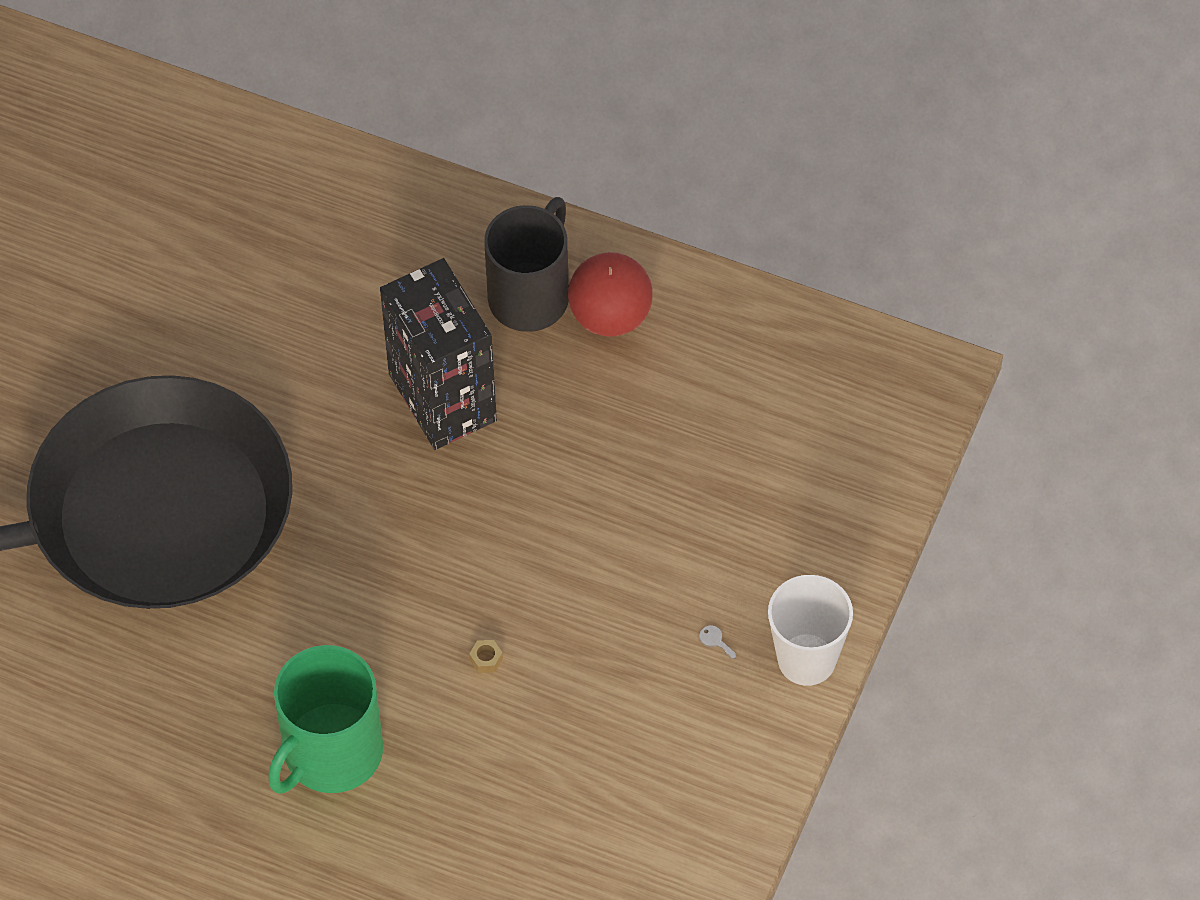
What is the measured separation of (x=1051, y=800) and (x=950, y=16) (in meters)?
1.032

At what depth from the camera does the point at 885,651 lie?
15.413 ft

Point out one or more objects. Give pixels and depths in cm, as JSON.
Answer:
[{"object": "pan", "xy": [157, 492], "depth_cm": 389.0}, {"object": "mug", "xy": [528, 266], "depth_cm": 400.5}]

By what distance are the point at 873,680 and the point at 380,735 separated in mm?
1069

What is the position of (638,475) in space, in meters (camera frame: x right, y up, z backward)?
(0.035, -0.023, -3.899)

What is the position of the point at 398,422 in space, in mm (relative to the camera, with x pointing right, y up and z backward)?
(-185, 25, -3928)

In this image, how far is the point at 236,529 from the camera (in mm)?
3870

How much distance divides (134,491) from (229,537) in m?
0.101

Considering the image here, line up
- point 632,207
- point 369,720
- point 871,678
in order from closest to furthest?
point 369,720
point 871,678
point 632,207

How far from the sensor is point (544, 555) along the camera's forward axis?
3.859 m

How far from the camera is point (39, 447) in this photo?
3.867 meters

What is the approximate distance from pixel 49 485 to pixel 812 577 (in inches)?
27.65

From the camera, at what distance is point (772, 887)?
369.9 centimetres

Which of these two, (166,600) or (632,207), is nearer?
(166,600)

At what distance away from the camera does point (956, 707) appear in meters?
4.664

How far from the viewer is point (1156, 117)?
5039 millimetres

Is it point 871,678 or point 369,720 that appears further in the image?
point 871,678

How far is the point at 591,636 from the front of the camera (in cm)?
381.9
